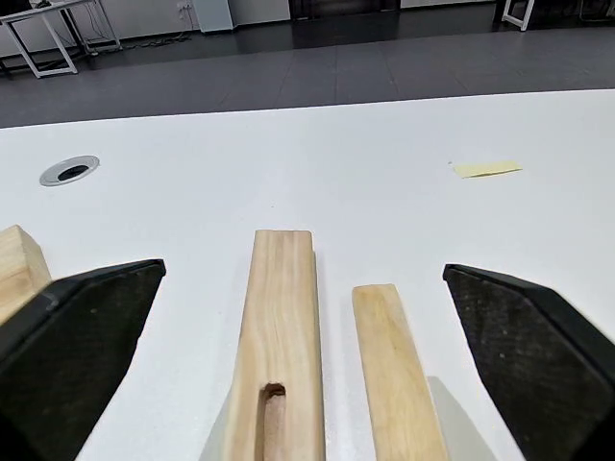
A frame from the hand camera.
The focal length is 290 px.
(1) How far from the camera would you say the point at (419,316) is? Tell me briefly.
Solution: 0.153 meters from the camera.
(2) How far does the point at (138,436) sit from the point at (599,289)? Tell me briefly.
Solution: About 0.239 meters, straight-line.
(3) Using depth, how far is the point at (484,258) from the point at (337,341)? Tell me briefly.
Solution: Approximately 0.106 meters.
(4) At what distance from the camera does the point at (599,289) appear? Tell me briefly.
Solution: About 0.155 meters from the camera.
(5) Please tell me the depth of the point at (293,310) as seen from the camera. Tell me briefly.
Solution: About 0.140 meters from the camera.
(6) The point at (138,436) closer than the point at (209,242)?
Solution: Yes.
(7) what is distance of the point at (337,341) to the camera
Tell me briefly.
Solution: About 0.147 meters.
